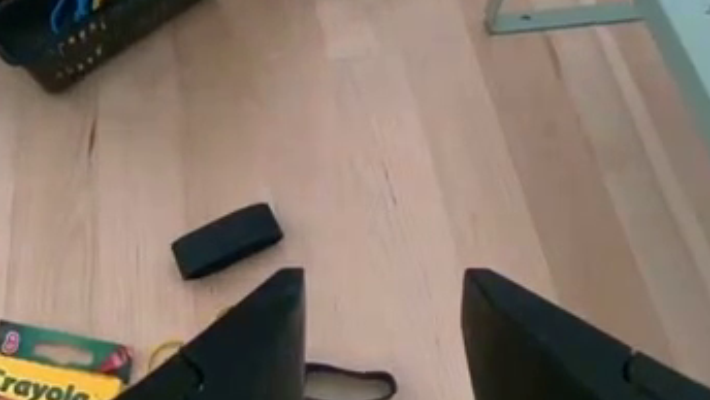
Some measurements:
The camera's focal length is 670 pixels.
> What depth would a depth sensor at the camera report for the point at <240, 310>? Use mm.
The point at <240, 310> sits about 87 mm away.
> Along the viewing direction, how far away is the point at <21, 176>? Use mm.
Roughly 367 mm from the viewpoint.
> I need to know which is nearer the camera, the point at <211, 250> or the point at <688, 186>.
I'd say the point at <211, 250>.
